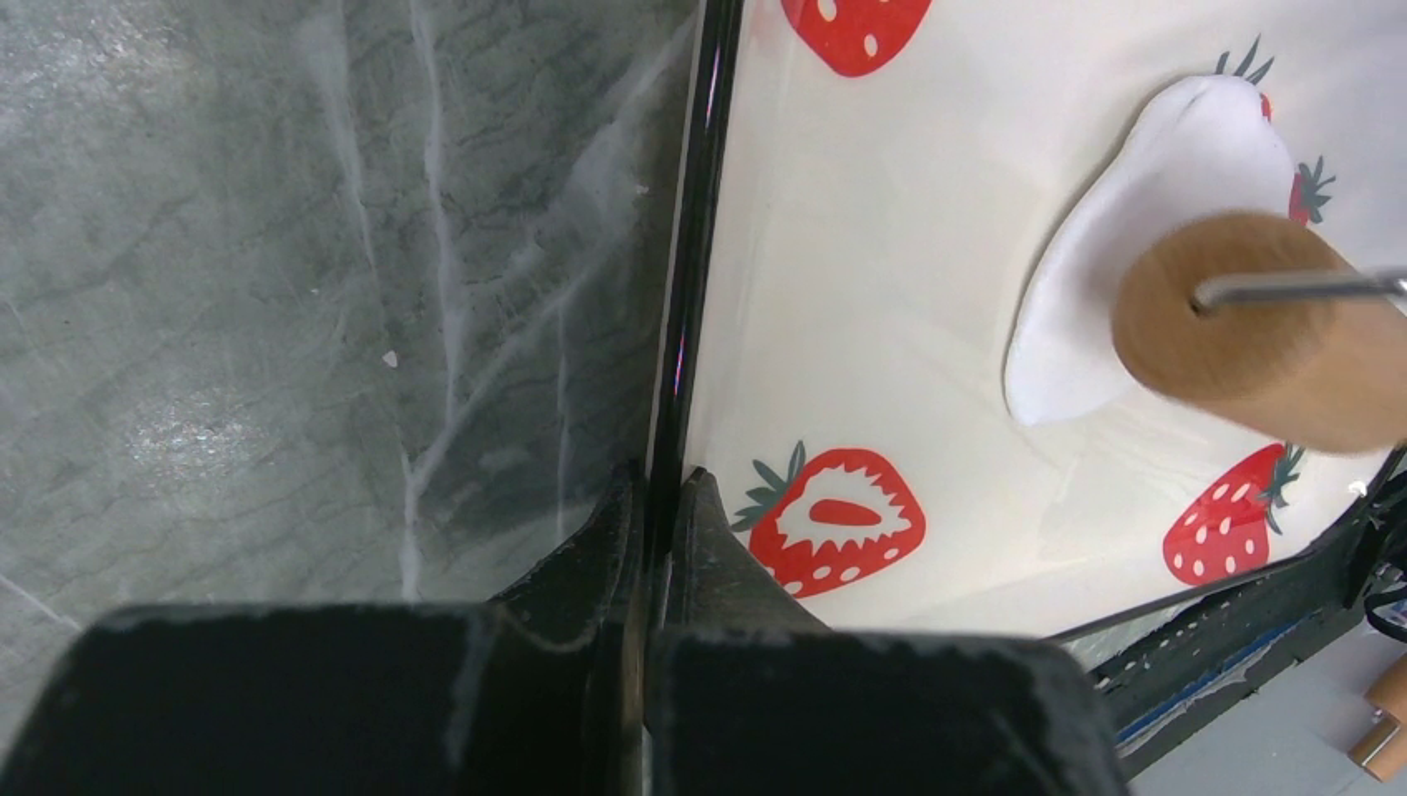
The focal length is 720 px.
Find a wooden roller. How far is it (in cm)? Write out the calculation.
Location: (1291, 365)
Edge pixels: (1240, 423), (1312, 232)
Span in pixels = √((1312 − 1240)² + (423 − 232)²) = 204 px
Physical span ≈ 4.3 cm
Distance = focal length × physical span / span in pixels = 720 × 4.3 / 204 = 15.2 cm
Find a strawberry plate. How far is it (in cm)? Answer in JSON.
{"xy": [929, 116], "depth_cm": 14.3}
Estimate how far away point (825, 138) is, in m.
0.14
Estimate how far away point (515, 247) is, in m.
0.12
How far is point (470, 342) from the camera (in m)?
0.13
